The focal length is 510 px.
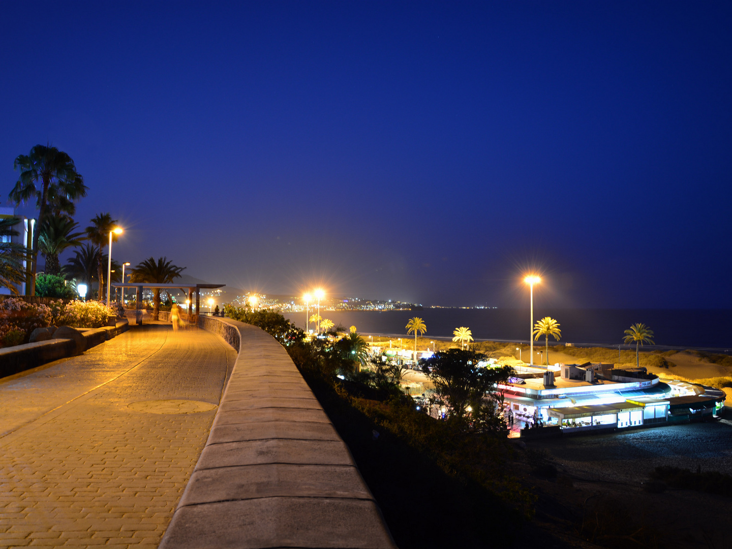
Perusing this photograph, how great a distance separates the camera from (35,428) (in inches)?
230

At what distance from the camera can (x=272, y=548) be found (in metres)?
1.82

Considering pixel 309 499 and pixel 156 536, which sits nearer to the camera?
pixel 309 499

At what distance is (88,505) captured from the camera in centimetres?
366

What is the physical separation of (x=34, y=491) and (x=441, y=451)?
24.2ft

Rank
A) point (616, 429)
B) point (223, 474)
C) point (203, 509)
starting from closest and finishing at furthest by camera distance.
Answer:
point (203, 509) → point (223, 474) → point (616, 429)

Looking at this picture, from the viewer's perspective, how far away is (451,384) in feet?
108

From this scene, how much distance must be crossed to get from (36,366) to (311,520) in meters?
11.8

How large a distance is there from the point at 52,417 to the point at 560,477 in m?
21.9

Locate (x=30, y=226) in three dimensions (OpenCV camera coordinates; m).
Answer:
(-28.76, -4.05, 43.61)

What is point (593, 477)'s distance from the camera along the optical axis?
81.1 ft

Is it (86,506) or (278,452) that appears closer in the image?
(278,452)

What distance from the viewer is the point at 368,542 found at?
6.24 feet

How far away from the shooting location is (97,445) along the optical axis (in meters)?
5.20

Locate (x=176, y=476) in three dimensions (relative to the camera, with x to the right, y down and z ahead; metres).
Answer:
(-1.61, 1.71, 4.33)

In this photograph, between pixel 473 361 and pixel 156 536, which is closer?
pixel 156 536

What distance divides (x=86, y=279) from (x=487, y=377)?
169ft

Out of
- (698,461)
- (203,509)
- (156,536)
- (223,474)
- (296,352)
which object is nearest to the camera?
(203,509)

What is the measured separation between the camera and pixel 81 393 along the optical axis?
824 cm

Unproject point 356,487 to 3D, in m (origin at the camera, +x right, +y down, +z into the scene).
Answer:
(-0.05, 1.03, 2.46)

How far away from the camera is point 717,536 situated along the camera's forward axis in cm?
1696

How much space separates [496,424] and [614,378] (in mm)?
34956

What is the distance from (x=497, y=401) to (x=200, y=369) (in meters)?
27.3
